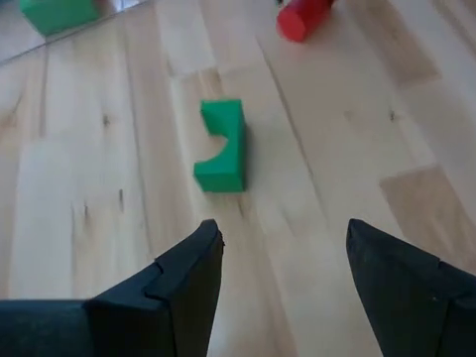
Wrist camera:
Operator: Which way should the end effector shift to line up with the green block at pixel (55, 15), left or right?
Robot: Left.
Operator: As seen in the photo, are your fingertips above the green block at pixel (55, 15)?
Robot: No.
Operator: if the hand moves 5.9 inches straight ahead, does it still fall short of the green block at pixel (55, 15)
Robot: Yes.
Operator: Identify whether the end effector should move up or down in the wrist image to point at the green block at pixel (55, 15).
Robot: Up.
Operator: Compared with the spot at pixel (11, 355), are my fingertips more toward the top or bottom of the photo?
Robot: Top.
